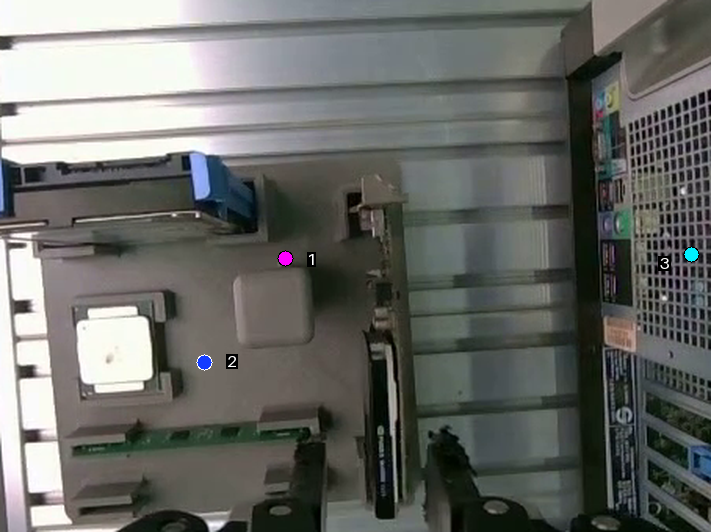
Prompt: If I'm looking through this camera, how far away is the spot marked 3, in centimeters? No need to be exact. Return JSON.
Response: {"answer_cm": 28}

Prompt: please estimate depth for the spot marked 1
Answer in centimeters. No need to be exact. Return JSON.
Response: {"answer_cm": 37}

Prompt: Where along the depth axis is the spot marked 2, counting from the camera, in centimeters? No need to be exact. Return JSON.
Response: {"answer_cm": 37}

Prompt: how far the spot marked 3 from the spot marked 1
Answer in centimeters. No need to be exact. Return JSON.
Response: {"answer_cm": 22}

